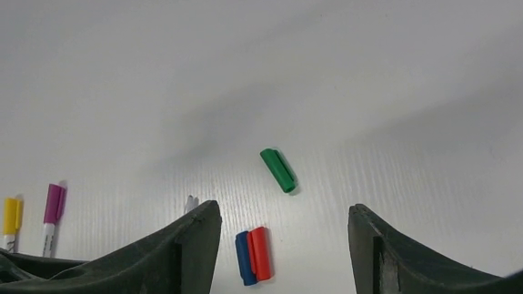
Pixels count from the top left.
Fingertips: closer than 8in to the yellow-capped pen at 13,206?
no

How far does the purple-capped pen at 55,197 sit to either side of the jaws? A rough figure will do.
0.25m to the left

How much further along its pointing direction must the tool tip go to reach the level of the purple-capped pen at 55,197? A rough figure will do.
0.12m

